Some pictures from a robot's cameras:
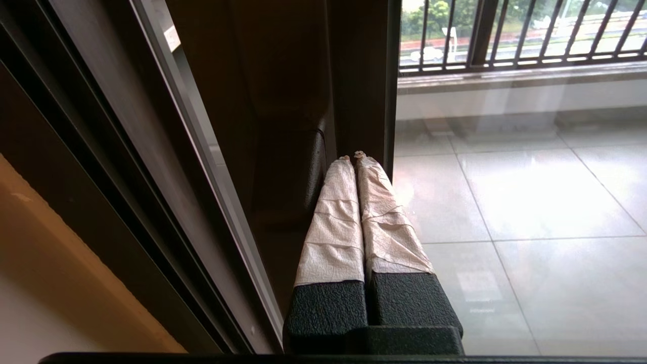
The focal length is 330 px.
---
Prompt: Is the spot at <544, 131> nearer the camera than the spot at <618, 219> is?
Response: nope

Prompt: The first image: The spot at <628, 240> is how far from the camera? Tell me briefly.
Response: Roughly 1.4 metres from the viewpoint.

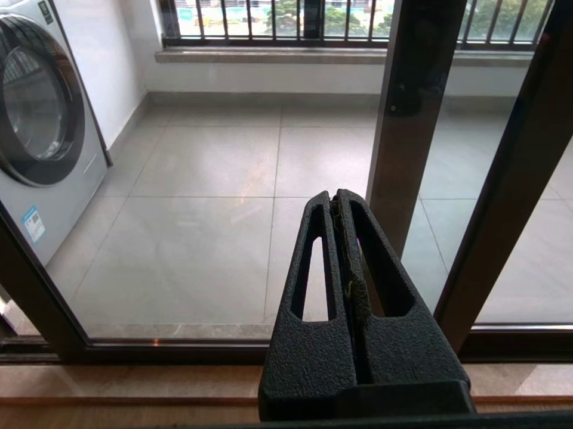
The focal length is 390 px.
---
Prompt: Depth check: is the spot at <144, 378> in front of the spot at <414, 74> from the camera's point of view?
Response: nope

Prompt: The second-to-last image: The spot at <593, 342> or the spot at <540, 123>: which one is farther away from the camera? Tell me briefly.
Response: It would be the spot at <540, 123>.

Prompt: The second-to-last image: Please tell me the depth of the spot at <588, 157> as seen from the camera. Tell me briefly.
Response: The spot at <588, 157> sits about 1.7 metres away.

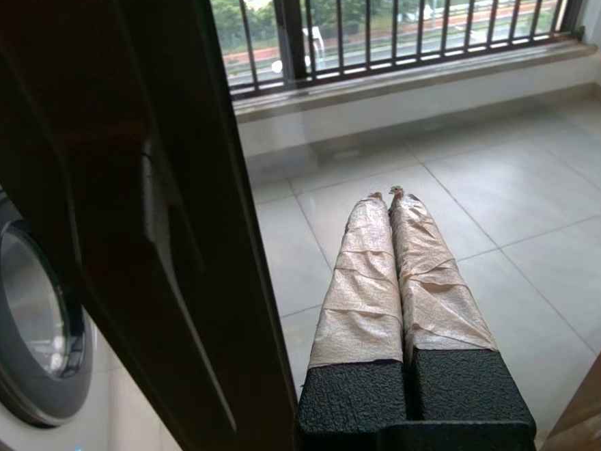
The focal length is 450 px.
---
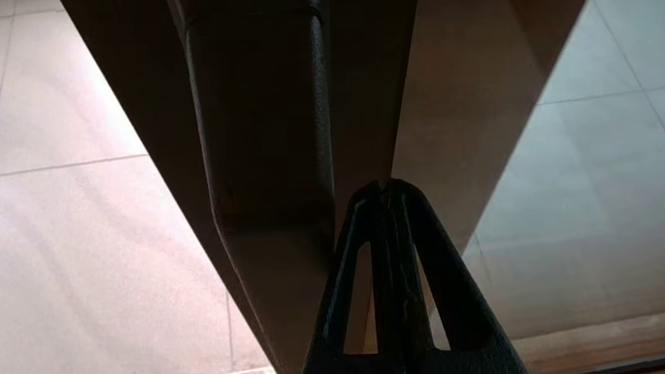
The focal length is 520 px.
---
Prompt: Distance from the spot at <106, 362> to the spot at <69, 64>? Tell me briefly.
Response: Around 0.9 metres, point to point.

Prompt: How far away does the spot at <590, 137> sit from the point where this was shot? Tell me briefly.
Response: Maybe 1.5 metres.

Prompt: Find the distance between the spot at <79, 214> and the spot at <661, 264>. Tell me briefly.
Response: 1.5 metres

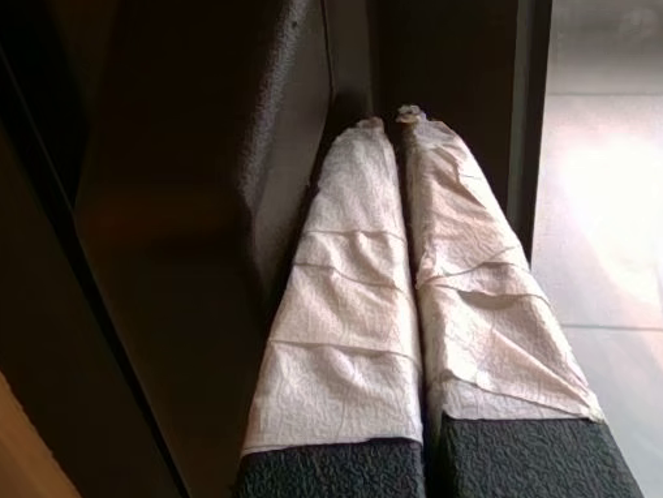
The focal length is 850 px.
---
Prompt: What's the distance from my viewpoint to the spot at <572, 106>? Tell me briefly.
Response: 1.8 metres.

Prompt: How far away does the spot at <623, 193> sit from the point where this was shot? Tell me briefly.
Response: 1.6 metres, roughly.

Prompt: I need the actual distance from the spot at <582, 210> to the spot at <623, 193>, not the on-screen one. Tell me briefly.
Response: 0.1 metres

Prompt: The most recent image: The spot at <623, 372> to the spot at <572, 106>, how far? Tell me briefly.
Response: About 0.7 metres, straight-line.

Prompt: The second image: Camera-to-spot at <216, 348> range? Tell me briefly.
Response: I'd say 1.0 metres.

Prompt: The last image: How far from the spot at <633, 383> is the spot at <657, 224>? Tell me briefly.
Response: Around 0.4 metres, point to point.

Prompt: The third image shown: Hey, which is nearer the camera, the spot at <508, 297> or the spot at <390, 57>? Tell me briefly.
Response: The spot at <508, 297> is nearer the lens.

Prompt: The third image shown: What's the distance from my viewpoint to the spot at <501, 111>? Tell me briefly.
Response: Close to 2.3 metres.

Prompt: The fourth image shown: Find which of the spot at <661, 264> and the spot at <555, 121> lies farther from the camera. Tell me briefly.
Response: I'd go with the spot at <555, 121>.

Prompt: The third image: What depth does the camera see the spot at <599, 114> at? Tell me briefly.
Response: The spot at <599, 114> sits about 2.2 metres away.

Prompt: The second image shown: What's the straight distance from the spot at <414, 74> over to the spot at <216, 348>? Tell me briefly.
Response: ~0.9 metres

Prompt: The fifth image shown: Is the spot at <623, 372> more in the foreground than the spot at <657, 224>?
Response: yep

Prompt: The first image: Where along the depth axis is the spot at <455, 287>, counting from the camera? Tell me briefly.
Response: Somewhere near 1.2 metres.

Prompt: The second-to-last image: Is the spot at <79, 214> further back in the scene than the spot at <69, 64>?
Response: nope

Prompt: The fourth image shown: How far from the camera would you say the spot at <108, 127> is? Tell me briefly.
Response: The depth is 1.5 metres.

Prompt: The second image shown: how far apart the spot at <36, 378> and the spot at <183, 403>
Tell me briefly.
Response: Estimated: 0.4 metres.

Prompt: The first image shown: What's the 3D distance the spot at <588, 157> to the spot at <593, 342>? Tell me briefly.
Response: 1.1 metres

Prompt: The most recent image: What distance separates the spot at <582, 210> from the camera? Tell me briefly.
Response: It's 1.6 metres away.

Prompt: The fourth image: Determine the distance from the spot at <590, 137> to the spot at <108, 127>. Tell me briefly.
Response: I get 1.4 metres.

